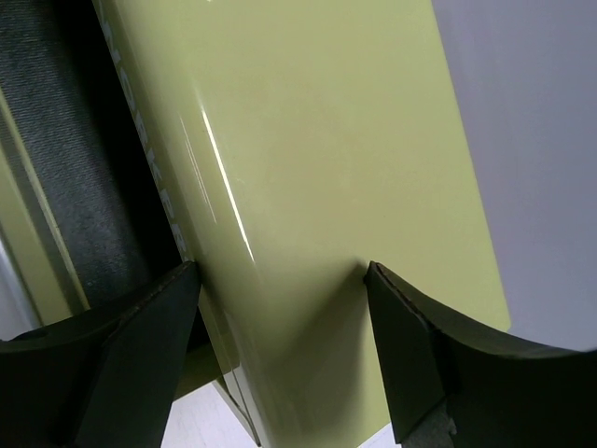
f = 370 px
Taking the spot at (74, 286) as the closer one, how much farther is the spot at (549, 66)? 133 mm
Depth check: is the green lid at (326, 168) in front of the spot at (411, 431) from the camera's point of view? No
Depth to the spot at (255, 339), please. 130 mm
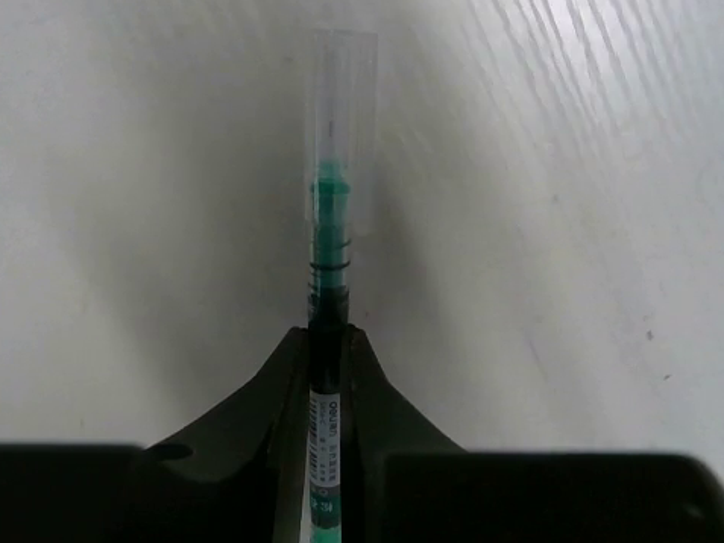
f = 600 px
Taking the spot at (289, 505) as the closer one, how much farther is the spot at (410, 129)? 45 mm
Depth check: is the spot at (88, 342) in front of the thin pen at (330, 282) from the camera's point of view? No
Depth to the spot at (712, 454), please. 163 mm
